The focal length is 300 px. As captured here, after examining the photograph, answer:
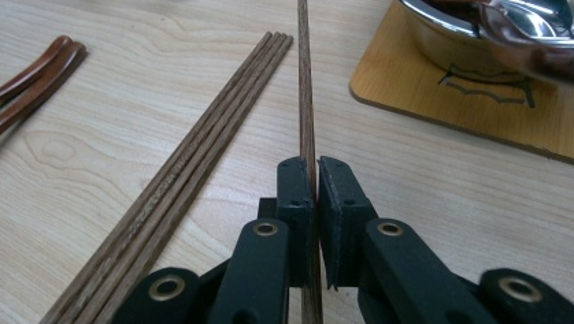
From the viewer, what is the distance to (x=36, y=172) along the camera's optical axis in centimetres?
17.2

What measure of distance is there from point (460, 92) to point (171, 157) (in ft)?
0.53

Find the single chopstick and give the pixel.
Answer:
(304, 101)

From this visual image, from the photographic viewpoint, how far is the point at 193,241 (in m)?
0.14

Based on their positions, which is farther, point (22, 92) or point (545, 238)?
point (22, 92)

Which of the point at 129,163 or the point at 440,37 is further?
the point at 129,163

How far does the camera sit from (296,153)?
15.8 cm

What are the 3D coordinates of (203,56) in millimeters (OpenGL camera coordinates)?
(-58, 73, -206)

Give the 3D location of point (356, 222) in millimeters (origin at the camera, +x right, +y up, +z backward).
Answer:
(18, -15, -75)

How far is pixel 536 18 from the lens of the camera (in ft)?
0.57

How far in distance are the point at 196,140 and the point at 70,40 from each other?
0.15 meters

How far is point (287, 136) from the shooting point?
164 millimetres

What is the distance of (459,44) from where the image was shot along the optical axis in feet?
0.46

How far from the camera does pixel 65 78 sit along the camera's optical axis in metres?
0.21

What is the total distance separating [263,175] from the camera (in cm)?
15.3

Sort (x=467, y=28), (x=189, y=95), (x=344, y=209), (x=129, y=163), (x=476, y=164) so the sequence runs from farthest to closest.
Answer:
(x=189, y=95), (x=129, y=163), (x=476, y=164), (x=467, y=28), (x=344, y=209)

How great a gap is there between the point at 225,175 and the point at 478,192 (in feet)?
0.40

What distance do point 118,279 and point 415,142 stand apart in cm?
15.4
